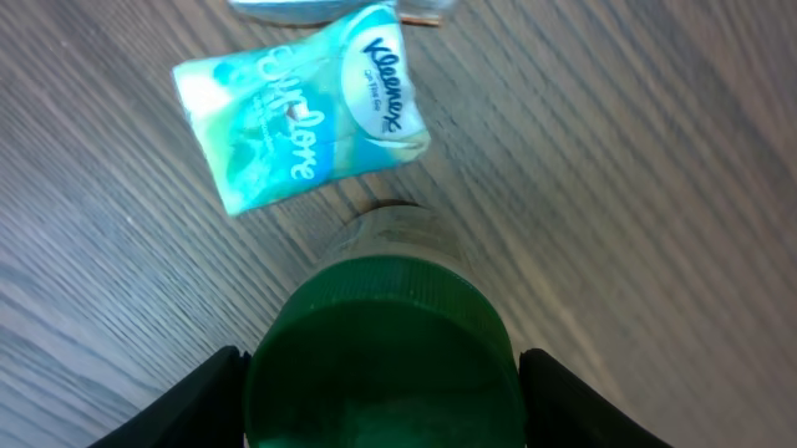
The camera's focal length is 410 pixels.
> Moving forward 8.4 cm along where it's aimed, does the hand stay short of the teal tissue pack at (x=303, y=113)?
no
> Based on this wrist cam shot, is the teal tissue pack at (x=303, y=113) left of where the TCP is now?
yes
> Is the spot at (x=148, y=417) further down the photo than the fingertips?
Yes.
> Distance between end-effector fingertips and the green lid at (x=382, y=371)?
I'd put it at 1.6 cm.
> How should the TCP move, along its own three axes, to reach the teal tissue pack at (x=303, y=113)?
Shift 2.9 cm left, 5.0 cm up and 5.7 cm forward.
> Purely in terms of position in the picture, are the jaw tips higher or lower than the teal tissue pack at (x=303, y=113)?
In the picture, the jaw tips appear lower than the teal tissue pack at (x=303, y=113).
